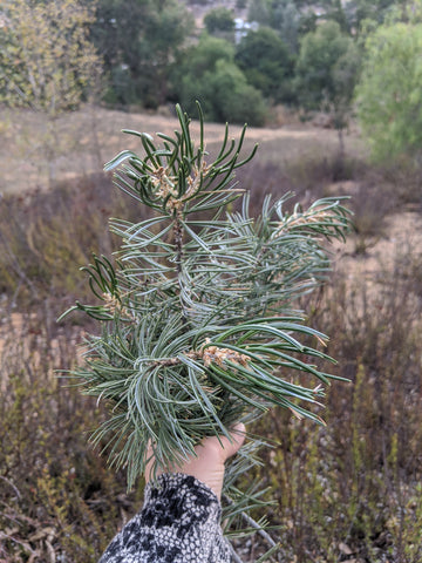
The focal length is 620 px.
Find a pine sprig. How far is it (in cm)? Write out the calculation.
Location: (203, 304)
Edge pixels: (182, 459), (227, 128)
Apparent size = sqrt((227 - 182)^2 + (459 - 128)^2) = 334 px
Real size ≈ 30.0 cm
Distance = focal length * real size / apparent size = 620 * 30.0 / 334 = 55.7 cm
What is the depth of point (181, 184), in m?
0.51
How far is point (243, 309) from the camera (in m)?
0.61
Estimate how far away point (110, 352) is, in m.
0.57
